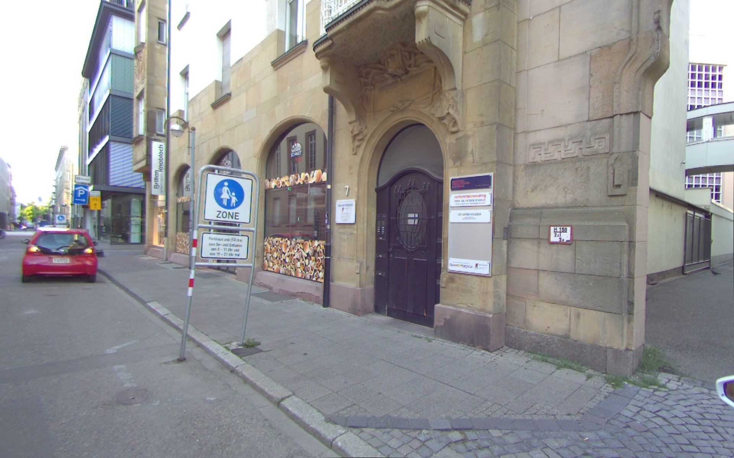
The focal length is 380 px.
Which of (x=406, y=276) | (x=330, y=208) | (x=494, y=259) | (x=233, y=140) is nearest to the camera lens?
(x=494, y=259)

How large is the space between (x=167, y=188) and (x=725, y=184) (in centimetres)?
3897

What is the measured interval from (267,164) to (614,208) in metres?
7.81

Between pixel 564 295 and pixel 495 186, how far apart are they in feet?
4.55

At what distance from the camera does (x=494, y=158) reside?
175 inches

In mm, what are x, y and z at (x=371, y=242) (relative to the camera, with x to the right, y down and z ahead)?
(22, 177, 6476)

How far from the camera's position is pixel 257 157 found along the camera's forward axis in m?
9.39

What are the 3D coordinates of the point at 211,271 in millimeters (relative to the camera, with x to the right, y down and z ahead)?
(-4786, 1143, 11386)

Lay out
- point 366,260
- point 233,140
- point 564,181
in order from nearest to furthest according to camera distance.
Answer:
point 564,181 < point 366,260 < point 233,140

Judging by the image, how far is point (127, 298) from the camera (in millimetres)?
8014

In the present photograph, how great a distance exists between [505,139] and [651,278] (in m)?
7.63

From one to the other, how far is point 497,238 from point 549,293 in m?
0.81

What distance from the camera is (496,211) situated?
452 cm

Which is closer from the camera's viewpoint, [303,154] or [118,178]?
[303,154]

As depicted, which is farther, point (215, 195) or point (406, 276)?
point (406, 276)

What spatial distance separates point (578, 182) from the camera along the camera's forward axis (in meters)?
4.10

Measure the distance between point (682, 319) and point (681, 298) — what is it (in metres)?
2.13

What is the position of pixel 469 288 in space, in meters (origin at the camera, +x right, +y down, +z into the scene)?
(1.23, 0.68, 4.68)

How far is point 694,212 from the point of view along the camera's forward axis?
46.1 feet

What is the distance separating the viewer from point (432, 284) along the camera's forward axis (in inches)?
212

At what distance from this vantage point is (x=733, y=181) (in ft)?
96.0

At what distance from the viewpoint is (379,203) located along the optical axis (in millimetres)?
6349

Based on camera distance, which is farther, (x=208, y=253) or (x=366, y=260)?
(x=366, y=260)
